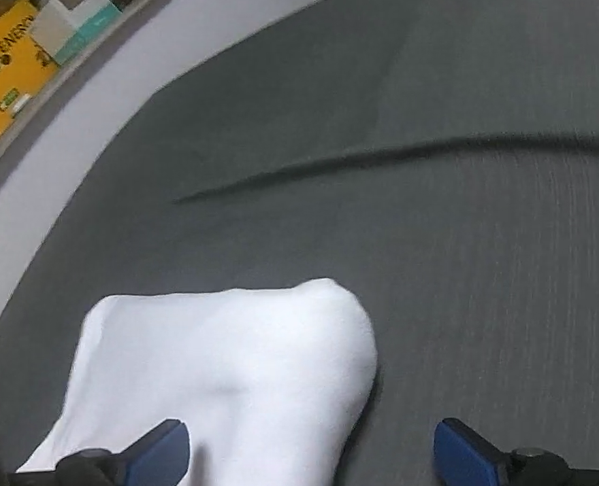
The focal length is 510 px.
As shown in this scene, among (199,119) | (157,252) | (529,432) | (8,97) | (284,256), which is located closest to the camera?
(529,432)

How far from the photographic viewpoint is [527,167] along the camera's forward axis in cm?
22.8

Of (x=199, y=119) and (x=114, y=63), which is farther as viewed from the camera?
(x=114, y=63)

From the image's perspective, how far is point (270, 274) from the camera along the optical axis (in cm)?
29.5

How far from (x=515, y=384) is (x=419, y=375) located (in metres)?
0.041

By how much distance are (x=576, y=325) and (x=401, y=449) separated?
8.0cm

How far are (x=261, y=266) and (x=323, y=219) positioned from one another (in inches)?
1.85

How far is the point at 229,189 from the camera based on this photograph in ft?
1.317

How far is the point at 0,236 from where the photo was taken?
671 millimetres

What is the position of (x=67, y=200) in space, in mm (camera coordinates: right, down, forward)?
(-369, -77, 759)

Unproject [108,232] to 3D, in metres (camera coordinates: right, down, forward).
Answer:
(-0.206, -0.016, 0.528)

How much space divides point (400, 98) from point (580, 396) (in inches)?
9.63

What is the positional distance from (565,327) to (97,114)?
0.830 metres

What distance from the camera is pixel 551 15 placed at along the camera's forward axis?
299 millimetres

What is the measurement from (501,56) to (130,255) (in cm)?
34.6

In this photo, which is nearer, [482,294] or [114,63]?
[482,294]

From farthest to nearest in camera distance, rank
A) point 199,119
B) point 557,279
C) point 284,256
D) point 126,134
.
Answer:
point 126,134 → point 199,119 → point 284,256 → point 557,279

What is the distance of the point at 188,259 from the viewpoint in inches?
14.62

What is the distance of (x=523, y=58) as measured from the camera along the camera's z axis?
287 mm

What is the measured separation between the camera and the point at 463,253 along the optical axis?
21.9 cm

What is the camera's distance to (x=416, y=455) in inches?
6.65

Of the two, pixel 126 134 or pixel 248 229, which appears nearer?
pixel 248 229

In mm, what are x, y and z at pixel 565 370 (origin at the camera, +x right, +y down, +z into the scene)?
(92, 42, 156)
